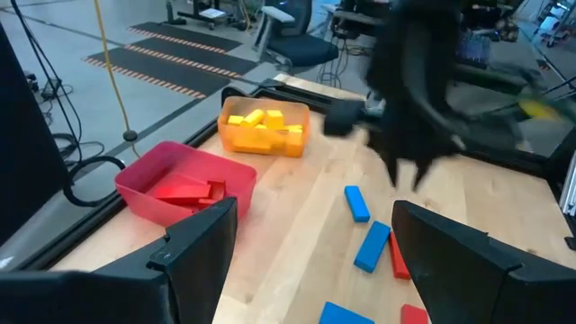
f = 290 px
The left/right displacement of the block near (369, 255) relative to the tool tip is 0.105 metres to the right.
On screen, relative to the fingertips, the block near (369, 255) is lower.
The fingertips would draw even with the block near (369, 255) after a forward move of 0.262 metres.
